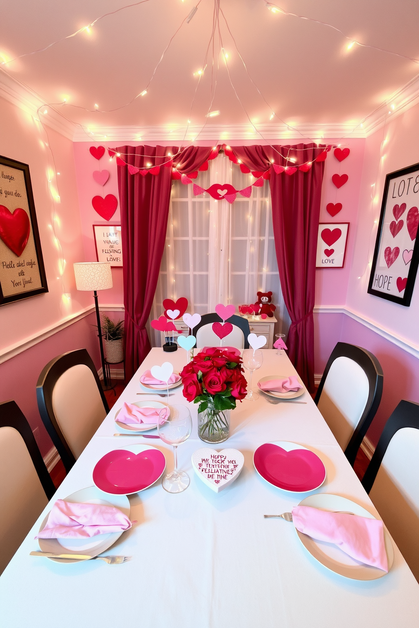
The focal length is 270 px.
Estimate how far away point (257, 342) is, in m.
1.351
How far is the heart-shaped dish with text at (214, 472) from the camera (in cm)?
89.7
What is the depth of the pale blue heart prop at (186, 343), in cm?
128.9
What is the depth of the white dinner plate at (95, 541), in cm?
69.2
